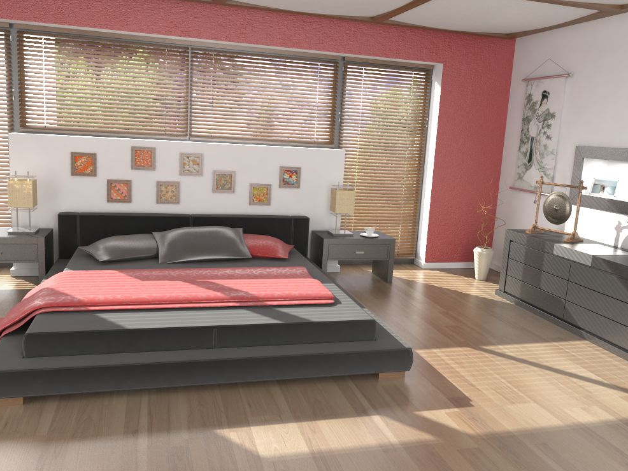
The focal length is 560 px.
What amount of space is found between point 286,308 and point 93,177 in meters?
2.46

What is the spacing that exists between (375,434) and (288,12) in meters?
3.69

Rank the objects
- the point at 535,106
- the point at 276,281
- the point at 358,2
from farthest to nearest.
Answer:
the point at 535,106, the point at 358,2, the point at 276,281

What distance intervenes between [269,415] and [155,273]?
1.56 metres

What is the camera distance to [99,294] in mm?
3258

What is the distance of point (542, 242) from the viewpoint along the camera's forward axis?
14.8 ft

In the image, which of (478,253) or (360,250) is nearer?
(360,250)

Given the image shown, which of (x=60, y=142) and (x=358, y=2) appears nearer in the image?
(x=358, y=2)

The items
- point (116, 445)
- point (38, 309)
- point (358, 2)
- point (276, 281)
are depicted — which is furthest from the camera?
point (358, 2)

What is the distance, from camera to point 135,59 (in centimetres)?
503

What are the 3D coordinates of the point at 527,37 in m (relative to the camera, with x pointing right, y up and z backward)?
(2.13, 1.97, -5.60)

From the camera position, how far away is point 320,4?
431 cm

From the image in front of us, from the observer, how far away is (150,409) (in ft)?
8.90

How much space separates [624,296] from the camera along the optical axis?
373 cm

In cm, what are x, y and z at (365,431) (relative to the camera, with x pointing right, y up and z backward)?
(24, -91, -262)

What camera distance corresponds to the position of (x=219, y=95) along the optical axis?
5265 millimetres

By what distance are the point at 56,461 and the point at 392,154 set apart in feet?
14.6

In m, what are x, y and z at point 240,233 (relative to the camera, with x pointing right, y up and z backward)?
(-0.62, 0.02, -4.74)

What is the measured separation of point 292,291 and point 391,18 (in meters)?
2.84

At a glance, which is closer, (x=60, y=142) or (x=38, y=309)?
(x=38, y=309)

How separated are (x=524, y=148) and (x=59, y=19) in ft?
14.4

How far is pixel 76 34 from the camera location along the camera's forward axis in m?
4.84

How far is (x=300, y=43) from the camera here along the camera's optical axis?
17.1 feet
